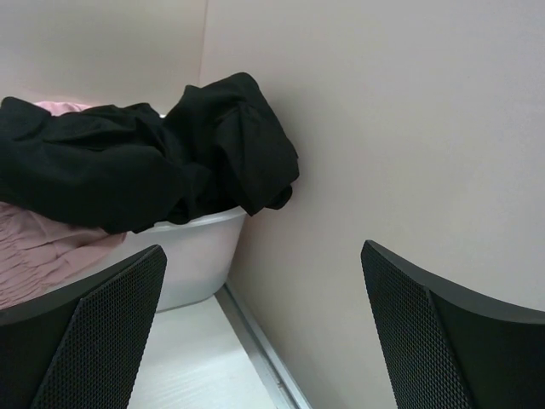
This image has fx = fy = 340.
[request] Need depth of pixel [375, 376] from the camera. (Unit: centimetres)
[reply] About 28.9cm.
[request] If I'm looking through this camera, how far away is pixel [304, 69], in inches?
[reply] Roughly 13.3in from the viewpoint.
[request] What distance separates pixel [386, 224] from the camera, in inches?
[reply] 10.5in, roughly.
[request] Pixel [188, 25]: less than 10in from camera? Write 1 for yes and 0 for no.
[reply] 0
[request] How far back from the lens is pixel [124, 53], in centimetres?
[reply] I'd estimate 50.1cm.
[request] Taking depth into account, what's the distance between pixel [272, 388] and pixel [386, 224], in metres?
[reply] Straight line: 0.217m.
